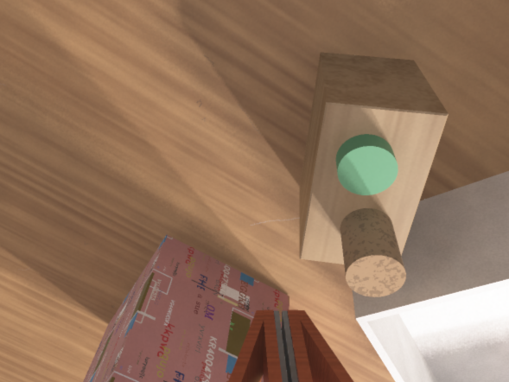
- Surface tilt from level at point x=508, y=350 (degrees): 0°
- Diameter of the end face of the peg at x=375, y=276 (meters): 0.018m
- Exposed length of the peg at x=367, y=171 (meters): 0.007m
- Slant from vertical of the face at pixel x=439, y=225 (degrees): 0°
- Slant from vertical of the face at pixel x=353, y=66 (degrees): 0°
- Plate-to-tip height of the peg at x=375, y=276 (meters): 0.022m
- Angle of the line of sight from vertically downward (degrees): 36°
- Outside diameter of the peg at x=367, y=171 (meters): 0.018m
